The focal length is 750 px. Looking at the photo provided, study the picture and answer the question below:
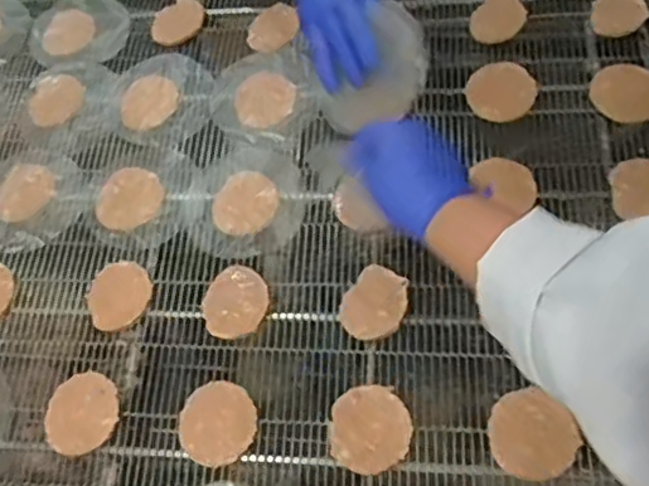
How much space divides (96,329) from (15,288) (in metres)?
0.101

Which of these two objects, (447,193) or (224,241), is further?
(224,241)

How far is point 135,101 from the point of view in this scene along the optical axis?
2.674 ft

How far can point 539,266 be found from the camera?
0.473 meters

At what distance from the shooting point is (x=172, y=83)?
826mm

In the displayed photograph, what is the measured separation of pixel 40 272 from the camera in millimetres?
726

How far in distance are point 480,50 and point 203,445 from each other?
51.2 cm

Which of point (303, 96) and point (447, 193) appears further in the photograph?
point (303, 96)

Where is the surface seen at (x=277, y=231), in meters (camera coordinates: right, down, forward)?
(-0.045, -0.012, 0.724)

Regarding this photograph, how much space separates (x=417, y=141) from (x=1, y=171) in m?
0.473

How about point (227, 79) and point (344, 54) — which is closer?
point (344, 54)

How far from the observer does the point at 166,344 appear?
0.679m

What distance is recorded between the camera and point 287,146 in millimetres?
768

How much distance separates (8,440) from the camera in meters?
0.645

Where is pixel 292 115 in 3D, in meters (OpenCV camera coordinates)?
(-0.033, -0.134, 0.784)

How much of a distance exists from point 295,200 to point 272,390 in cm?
19.2

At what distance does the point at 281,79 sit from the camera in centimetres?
81.5

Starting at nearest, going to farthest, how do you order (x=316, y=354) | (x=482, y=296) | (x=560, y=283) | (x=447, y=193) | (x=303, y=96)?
(x=560, y=283)
(x=482, y=296)
(x=447, y=193)
(x=316, y=354)
(x=303, y=96)

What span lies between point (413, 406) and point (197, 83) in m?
0.427

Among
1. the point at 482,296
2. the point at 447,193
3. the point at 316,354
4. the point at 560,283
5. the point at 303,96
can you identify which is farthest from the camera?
the point at 303,96

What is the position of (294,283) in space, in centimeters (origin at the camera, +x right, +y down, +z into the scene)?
(-2.8, 3.8, 69.5)

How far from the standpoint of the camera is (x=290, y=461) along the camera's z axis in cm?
61.4

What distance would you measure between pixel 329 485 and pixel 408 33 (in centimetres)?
40.5
